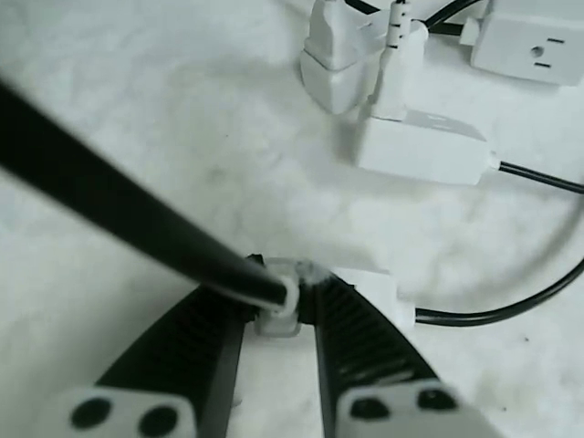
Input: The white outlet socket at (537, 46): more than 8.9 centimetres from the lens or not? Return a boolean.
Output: true
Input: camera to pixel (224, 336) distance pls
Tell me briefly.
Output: Depth: 9.9 centimetres.
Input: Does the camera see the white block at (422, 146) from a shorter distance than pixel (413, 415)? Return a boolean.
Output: false
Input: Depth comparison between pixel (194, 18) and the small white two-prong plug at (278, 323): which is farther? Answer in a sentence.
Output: The farther one is pixel (194, 18).
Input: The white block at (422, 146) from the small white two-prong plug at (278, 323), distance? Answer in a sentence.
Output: That's roughly 8.7 centimetres.
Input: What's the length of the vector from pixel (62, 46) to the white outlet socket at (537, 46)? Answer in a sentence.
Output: I'd say 21.9 centimetres.
